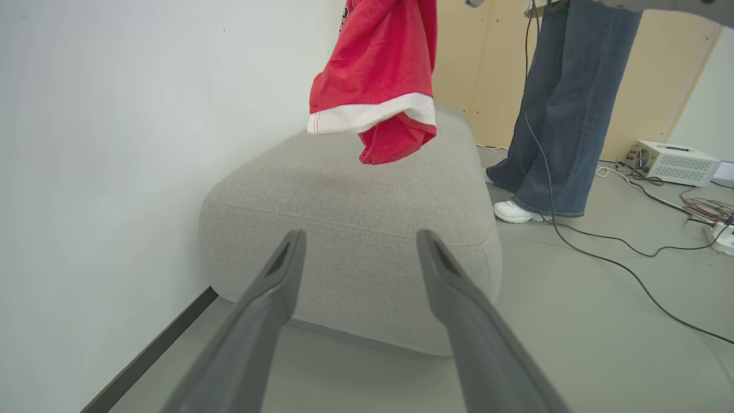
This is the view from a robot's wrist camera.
less depth (point x=509, y=53 vs point x=510, y=231)	point x=510, y=231
distance point x=654, y=349 to point x=510, y=231 (mm)	478
depth at point x=403, y=268 (mm)	413
viewer distance to point x=519, y=310 (mm)	691
shallower of point x=419, y=140 and point x=654, y=349	point x=419, y=140
spatial distance point x=519, y=310 to point x=561, y=54 (mm)	795
